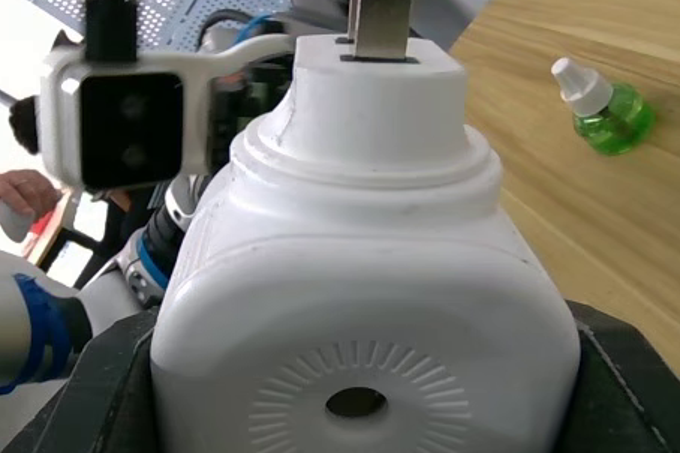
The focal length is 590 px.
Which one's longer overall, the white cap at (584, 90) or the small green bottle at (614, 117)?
the small green bottle
